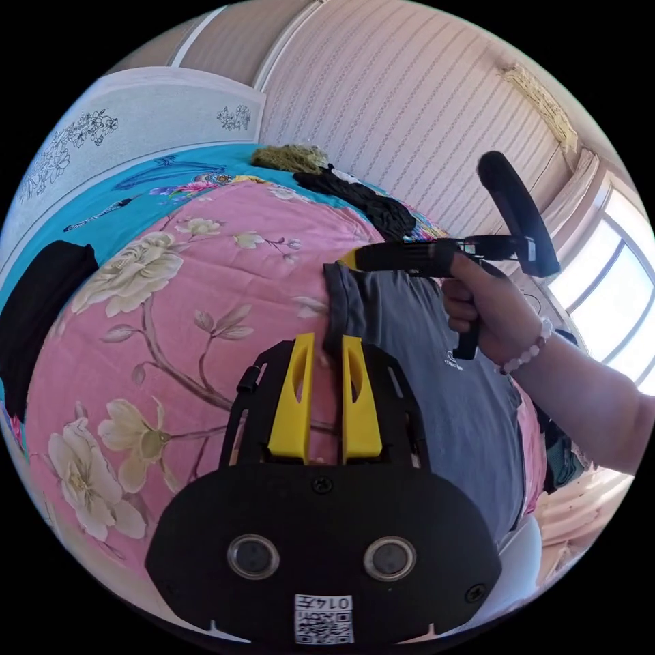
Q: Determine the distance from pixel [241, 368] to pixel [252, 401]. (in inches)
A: 3.8 inches
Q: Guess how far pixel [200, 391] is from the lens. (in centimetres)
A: 13.2 centimetres
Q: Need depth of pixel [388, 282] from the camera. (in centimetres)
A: 36.6 centimetres
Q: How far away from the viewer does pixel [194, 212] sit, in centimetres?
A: 27.2 centimetres
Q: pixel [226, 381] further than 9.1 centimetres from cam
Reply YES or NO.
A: YES
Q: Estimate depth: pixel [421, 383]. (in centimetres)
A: 24.2 centimetres
